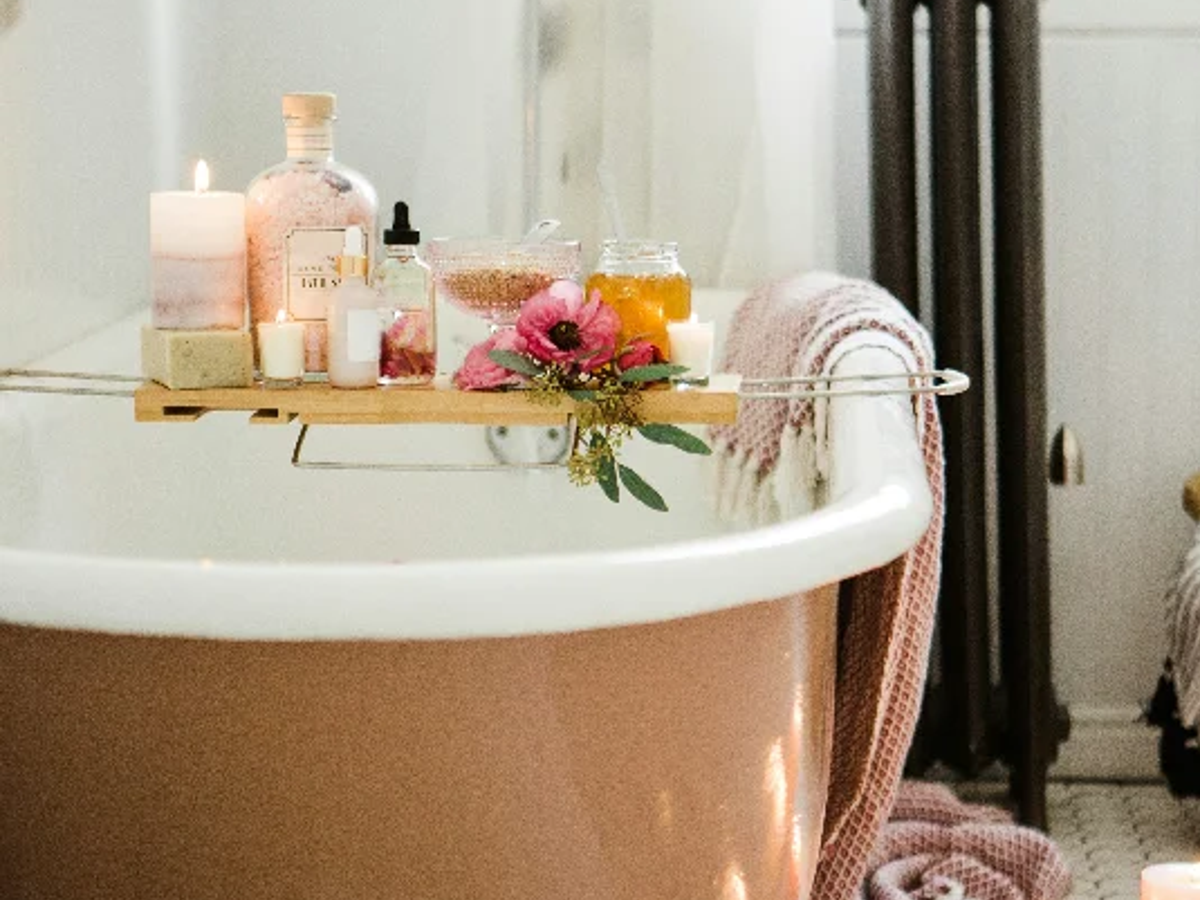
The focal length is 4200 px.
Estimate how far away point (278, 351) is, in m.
3.27
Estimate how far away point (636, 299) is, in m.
3.32
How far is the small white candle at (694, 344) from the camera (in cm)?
328.7
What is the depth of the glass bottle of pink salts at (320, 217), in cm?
330.5
